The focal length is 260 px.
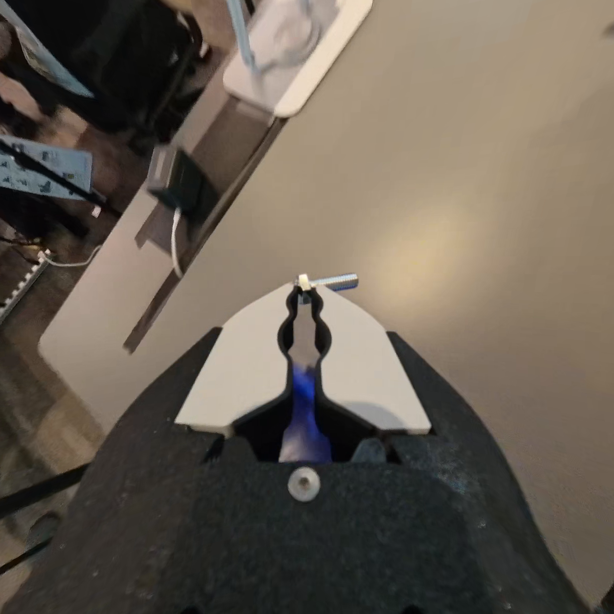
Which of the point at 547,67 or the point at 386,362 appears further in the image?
the point at 547,67

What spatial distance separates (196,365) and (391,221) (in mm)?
320

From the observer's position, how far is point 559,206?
0.29 metres

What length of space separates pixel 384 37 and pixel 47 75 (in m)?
1.12

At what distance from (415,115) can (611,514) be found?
1.589ft

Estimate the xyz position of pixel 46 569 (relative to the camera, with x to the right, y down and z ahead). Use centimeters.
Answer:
(-4.2, 4.3, 4.2)

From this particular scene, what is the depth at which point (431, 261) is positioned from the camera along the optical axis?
1.034ft

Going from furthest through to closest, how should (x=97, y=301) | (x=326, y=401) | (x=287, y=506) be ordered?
(x=97, y=301) → (x=326, y=401) → (x=287, y=506)

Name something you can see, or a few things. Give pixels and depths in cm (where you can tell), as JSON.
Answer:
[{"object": "grey table", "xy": [465, 166], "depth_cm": 32.2}, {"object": "silver bolt", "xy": [327, 281]}]

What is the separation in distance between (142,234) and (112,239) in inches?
2.51

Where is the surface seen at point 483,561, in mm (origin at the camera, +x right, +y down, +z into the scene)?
(28, 40, 41)

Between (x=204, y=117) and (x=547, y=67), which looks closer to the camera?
(x=547, y=67)

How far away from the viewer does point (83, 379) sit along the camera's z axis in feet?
1.36

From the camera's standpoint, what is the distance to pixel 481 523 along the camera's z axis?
0.04m

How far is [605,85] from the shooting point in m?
0.30

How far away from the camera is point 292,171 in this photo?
1.246 feet

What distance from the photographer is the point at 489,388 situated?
28.1 cm

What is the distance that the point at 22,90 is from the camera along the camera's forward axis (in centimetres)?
184.7
